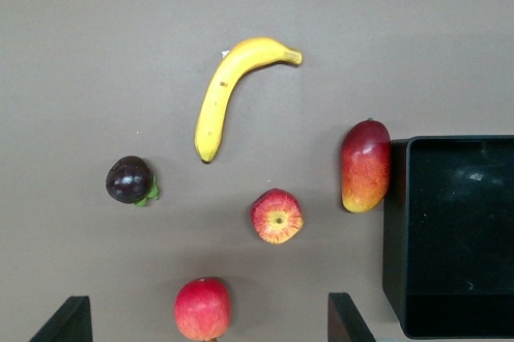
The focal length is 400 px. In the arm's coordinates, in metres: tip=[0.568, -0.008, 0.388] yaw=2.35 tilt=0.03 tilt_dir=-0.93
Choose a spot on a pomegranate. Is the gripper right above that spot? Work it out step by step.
Pomegranate: at (203, 311)
Where the gripper would land: (239, 172)
Gap right in the image ≈ -0.047 m
Gap up in the image ≈ -0.167 m
Image right, in the arm's axes = (cos(yaw), sin(yaw)) = (cos(2.35), sin(2.35)) = (-0.703, 0.711)
Image up, in the arm's axes = (-sin(yaw), cos(yaw)) = (-0.711, -0.703)
Move = gap right * image right + gap up * image up = -0.047 * (-0.703, 0.711) + (-0.167) * (-0.711, -0.703) = (0.152, 0.084) m
Goal = tip + move = (0.568, -0.008) + (0.152, 0.084) = (0.720, 0.076) m
Distance to move = sqrt(0.152^2 + 0.084^2) = 0.174 m
Lined up (within 0.02 m)? 0.174 >= 0.02, so no
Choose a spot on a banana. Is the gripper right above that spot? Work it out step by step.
Banana: at (225, 90)
Where the gripper would land: (239, 172)
Gap right in the image ≈ -0.016 m
Gap up in the image ≈ 0.111 m
Image right, in the arm's axes = (cos(yaw), sin(yaw)) = (cos(2.35), sin(2.35)) = (-0.703, 0.711)
Image up, in the arm's axes = (-sin(yaw), cos(yaw)) = (-0.711, -0.703)
Move = gap right * image right + gap up * image up = -0.016 * (-0.703, 0.711) + 0.111 * (-0.711, -0.703) = (-0.068, -0.089) m
Goal = tip + move = (0.568, -0.008) + (-0.068, -0.089) = (0.500, -0.097) m
Distance to move = sqrt((-0.068)^2 + (-0.089)^2) = 0.112 m
Lined up (within 0.02 m)? 0.112 >= 0.02, so no
